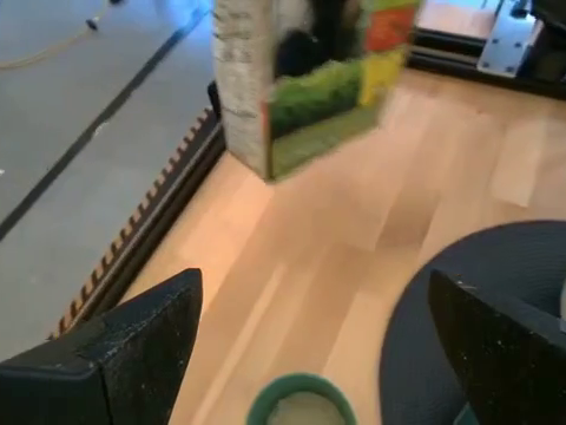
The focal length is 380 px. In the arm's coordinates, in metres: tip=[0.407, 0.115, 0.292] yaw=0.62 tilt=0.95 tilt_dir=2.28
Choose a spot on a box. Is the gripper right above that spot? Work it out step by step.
Box: at (304, 77)
Where the gripper would land: (327, 408)
Offset right in the picture ≈ -0.001 m
Offset up in the picture ≈ 0.216 m
Picture right, in the arm's axes = (cos(yaw), sin(yaw)) = (cos(0.62), sin(0.62)) = (0.814, 0.581)
Picture up, in the arm's axes = (-sin(yaw), cos(yaw)) = (-0.581, 0.814)
Move = offset right × picture right + offset up × picture up = -0.001 × (0.814, 0.581) + 0.216 × (-0.581, 0.814) = (-0.126, 0.175) m
New position = tip + move = (0.407, 0.115) + (-0.126, 0.175) = (0.281, 0.290) m
Length of the move = √((-0.126)² + 0.175²) = 0.216 m
Lined up (within 0.02 m)? 0.216 ≥ 0.02, so no
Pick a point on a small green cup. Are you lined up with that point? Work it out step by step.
Small green cup: at (296, 383)
Where the gripper would land: (327, 408)
Offset right in the picture ≈ -0.022 m
Offset up in the picture ≈ 0.013 m
Picture right, in the arm's axes = (cos(yaw), sin(yaw)) = (cos(0.62), sin(0.62)) = (0.814, 0.581)
Picture up, in the arm's axes = (-sin(yaw), cos(yaw)) = (-0.581, 0.814)
Move = offset right × picture right + offset up × picture up = -0.022 × (0.814, 0.581) + 0.013 × (-0.581, 0.814) = (-0.025, -0.002) m
New position = tip + move = (0.407, 0.115) + (-0.025, -0.002) = (0.382, 0.113) m
Length of the move = √((-0.025)² + (-0.002)²) = 0.025 m
Lined up (within 0.02 m)? 0.025 ≥ 0.02, so no
